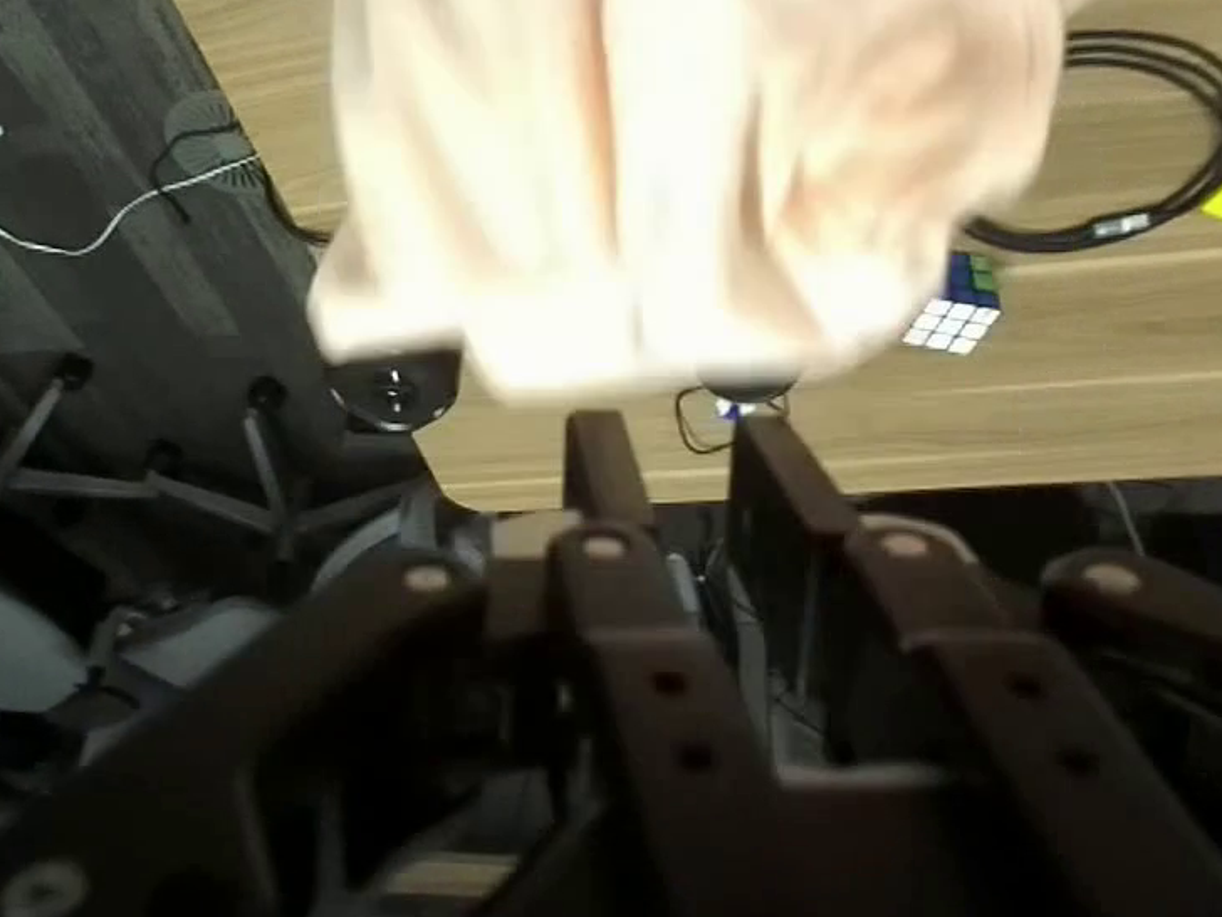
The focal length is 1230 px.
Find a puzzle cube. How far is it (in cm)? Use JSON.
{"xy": [959, 316], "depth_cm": 99.6}
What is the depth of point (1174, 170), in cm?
91.5
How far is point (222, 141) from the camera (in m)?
2.080
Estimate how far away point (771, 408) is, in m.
1.170
